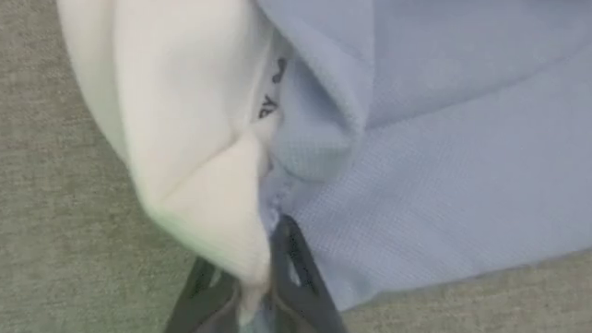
In this picture, how far from the camera is pixel 213,316, in m? Use a full sentence. The distance from the camera to pixel 213,316 is 0.074 m.
How far are pixel 289,220 and pixel 213,316 from each other, in m? Use a full sentence. The straight-line distance between pixel 289,220 and pixel 213,316 is 0.034 m.
Of pixel 458,199 and pixel 278,238, which lies nearer to the camera? Use a full sentence. Comparing pixel 458,199 with pixel 278,238, the nearer to the camera is pixel 278,238.
what is distance of pixel 14,219 to the camera
Give it in m. Use a full sentence. The z-distance from the camera to pixel 14,219 is 0.101 m.
